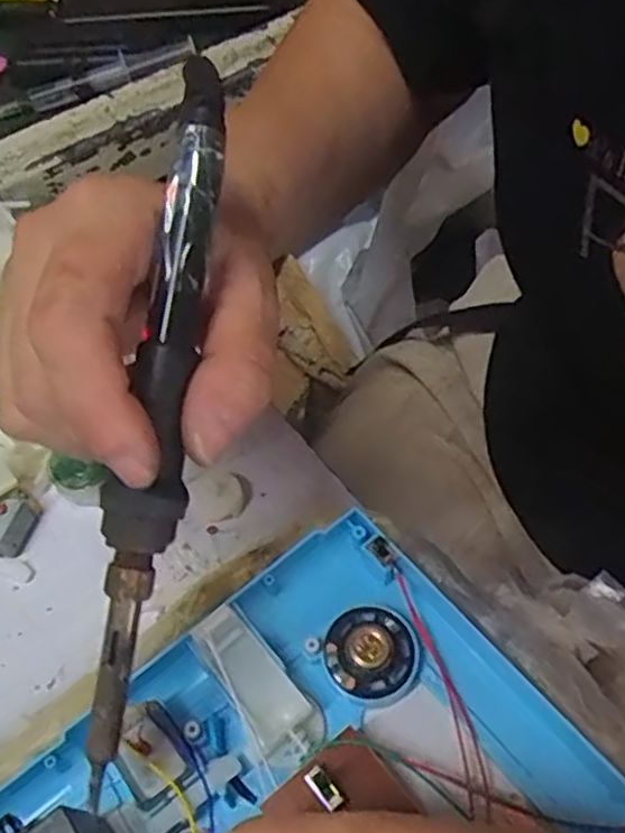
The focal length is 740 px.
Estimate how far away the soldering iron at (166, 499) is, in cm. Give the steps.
Opposite edges: (185, 64), (97, 810)
True size across the line of sight ≈ 20.4 cm
Size in pixels = √((185 - 97)² + (810 - 64)²) = 751 px
Depth = focal length × true size / size in pixels = 740 × 20.4 / 751 = 20.1 cm
